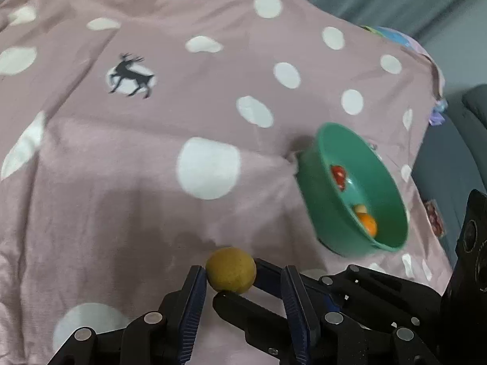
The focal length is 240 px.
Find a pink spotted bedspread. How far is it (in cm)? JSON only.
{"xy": [134, 107], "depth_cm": 23.9}
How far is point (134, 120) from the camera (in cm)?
23.0
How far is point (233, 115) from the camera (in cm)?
33.0
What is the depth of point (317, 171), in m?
0.265
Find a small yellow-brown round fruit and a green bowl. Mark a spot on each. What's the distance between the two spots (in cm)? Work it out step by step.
Small yellow-brown round fruit: at (231, 269), depth ≈ 11.5 cm
Green bowl: at (371, 187), depth ≈ 38.7 cm
Offset in the image plane ≈ 23.8 cm
Depth offset = 38.7 - 11.5 = 27.2 cm
Distance = sqrt(offset in the image plane^2 + depth offset^2) = sqrt(23.8^2 + 27.2^2) = 36.1 cm
